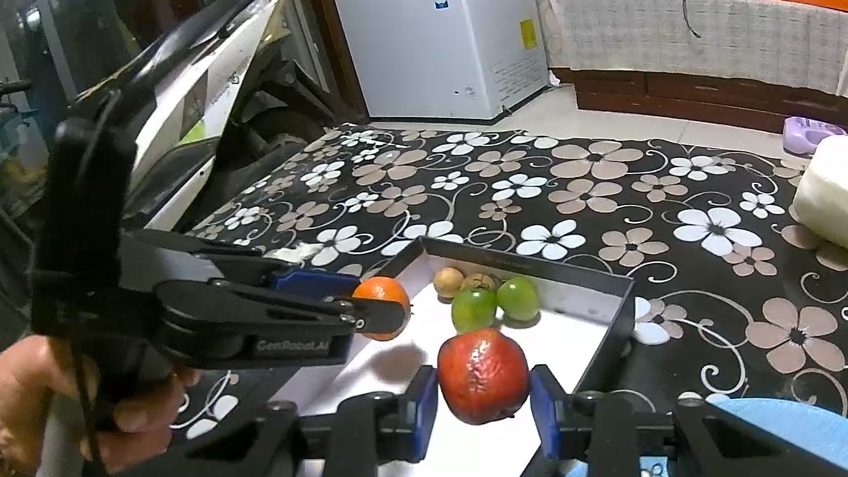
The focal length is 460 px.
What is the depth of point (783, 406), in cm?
17.8
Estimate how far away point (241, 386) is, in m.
0.319
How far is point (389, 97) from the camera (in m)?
2.156
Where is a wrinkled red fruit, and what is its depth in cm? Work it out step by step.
Position in the image: (481, 367)
Edge pixels: (472, 332), (496, 420)
Apparent size = √((496 − 472)² + (420 − 332)²) = 91 px
True size ≈ 2.8 cm
Distance = focal length × true size / apparent size = 460 × 2.8 / 91 = 14.2 cm
